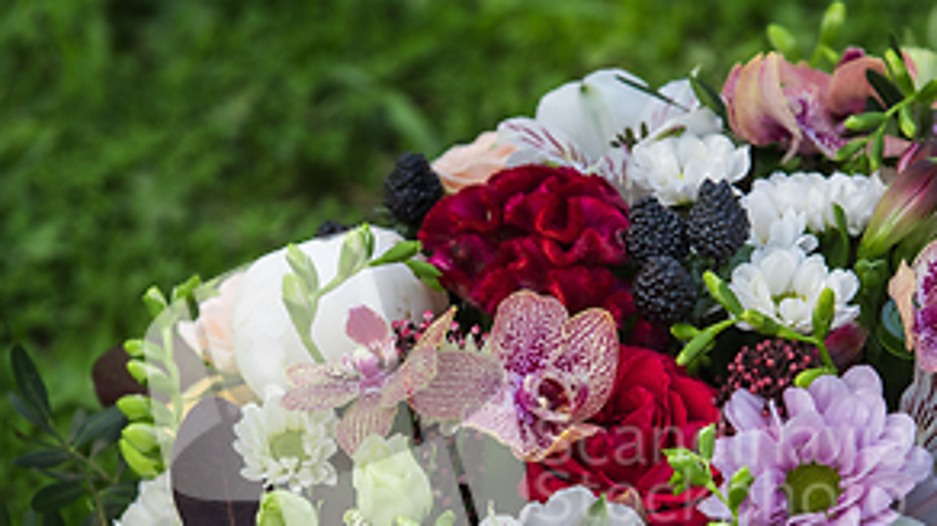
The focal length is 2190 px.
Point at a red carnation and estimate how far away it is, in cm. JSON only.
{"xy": [534, 238], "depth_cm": 63.3}
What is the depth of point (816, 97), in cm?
70.4
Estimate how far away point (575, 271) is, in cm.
62.6
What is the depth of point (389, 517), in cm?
58.9
